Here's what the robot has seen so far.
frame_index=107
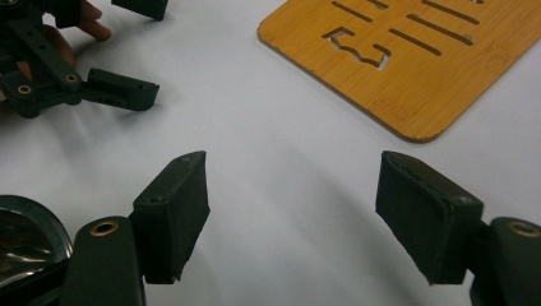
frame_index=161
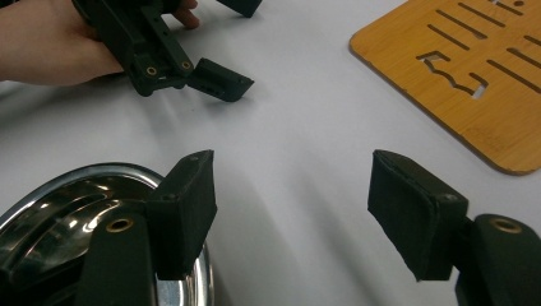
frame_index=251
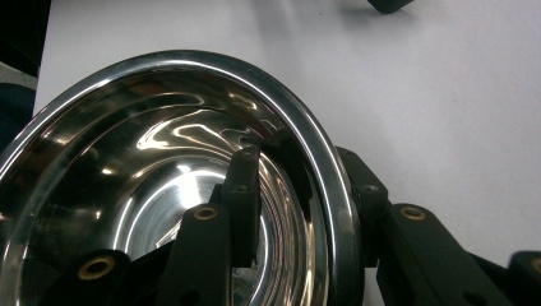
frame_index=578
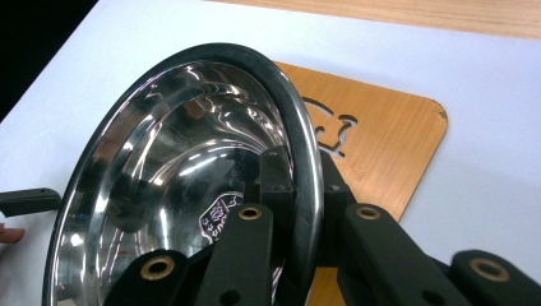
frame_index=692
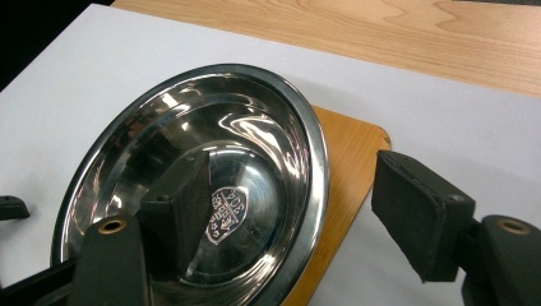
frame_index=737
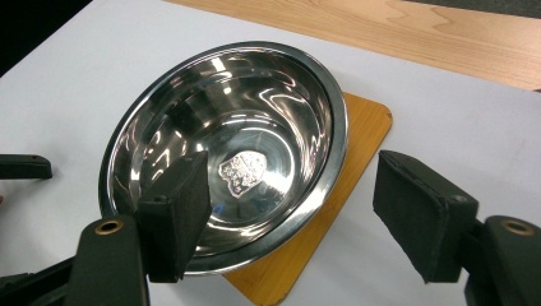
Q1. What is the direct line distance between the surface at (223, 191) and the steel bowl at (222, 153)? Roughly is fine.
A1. ~28 millimeters.

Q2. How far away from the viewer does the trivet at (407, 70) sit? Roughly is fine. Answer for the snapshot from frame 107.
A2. ~154 millimeters.

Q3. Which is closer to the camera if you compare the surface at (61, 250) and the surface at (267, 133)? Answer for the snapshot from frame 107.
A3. The surface at (61, 250).

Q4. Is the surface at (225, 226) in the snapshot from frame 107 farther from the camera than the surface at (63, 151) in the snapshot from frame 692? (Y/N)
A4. N.

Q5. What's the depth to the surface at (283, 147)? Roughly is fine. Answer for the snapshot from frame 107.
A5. ~154 millimeters.

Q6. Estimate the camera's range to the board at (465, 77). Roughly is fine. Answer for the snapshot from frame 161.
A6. ~172 millimeters.

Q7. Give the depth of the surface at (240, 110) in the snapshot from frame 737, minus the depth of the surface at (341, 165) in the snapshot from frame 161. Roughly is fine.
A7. 29 millimeters.

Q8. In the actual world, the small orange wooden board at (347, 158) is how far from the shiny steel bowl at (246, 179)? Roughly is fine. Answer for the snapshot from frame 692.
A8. ~57 millimeters.

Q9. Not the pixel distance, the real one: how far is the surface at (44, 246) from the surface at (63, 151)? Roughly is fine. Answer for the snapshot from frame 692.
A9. ~90 millimeters.

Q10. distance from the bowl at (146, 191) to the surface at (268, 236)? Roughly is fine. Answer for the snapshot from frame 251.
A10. ~61 millimeters.

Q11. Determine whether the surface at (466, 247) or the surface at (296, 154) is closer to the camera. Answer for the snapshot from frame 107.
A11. The surface at (466, 247).

